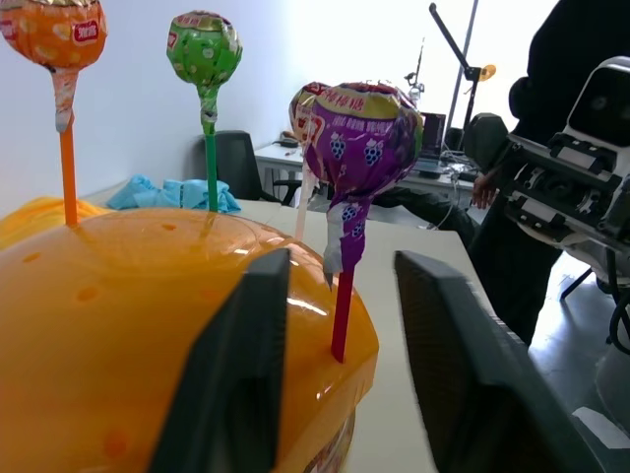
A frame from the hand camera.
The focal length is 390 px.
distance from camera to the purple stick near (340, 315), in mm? about 116 mm
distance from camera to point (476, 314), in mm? about 71 mm
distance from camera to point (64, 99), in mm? about 159 mm
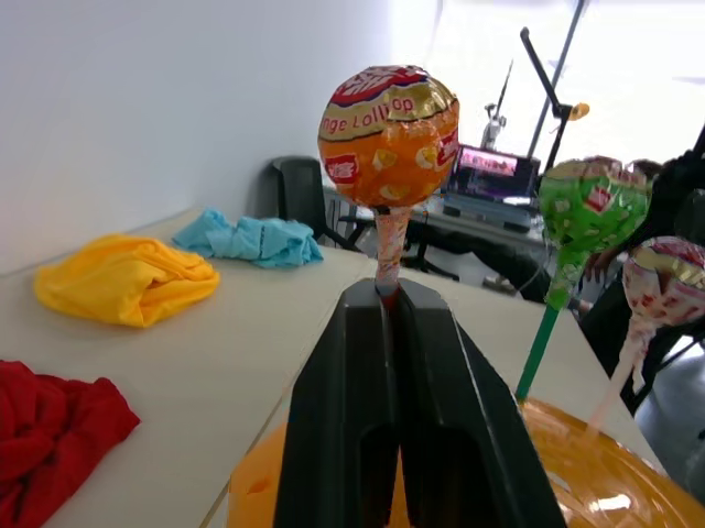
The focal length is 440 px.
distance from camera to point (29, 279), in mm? about 567 mm
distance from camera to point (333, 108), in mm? about 100 mm
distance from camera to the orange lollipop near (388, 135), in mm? about 91 mm
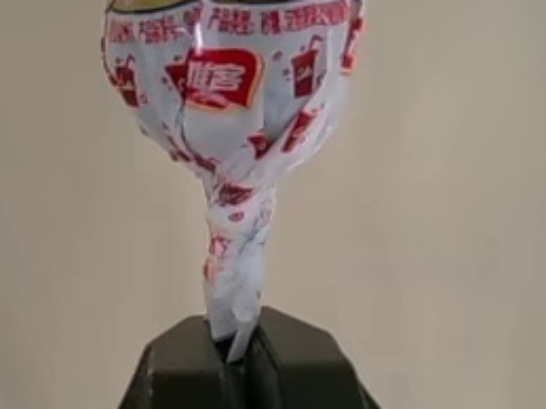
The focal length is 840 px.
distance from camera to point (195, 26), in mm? about 82 mm
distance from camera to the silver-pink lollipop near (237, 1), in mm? about 83 mm
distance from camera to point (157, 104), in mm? about 84 mm
